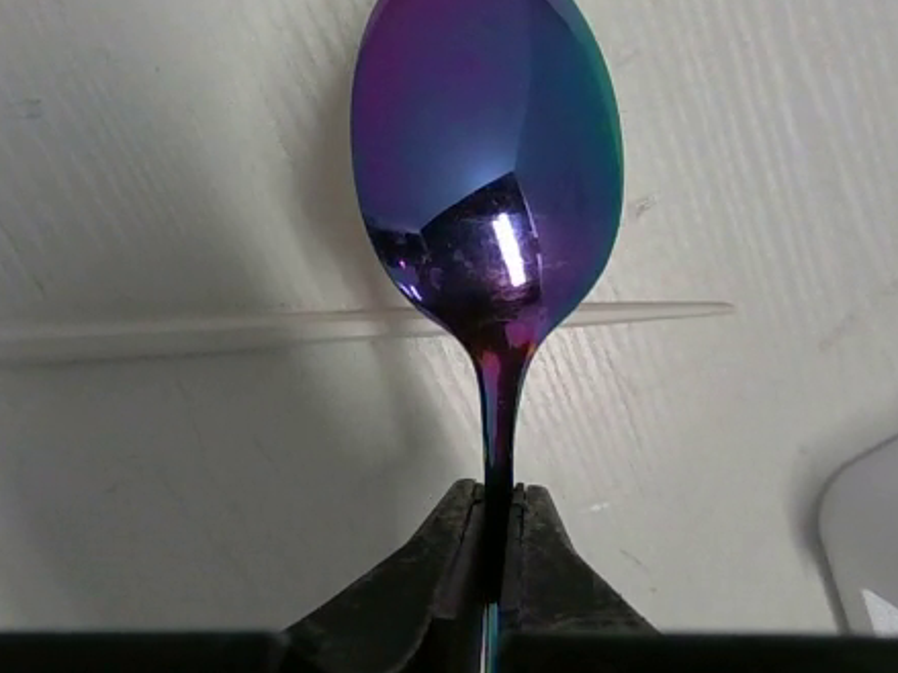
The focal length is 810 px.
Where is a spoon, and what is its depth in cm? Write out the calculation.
Pixel: (485, 115)
Edge pixels: (396, 283), (616, 228)
Apparent span = sqrt((616 - 396)^2 + (283 - 228)^2) = 227 px
True span ≈ 3.7 cm
Depth = focal length * true span / apparent span = 810 * 3.7 / 227 = 13.2 cm
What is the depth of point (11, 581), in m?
0.169
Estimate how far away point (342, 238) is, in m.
0.169
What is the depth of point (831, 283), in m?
0.202
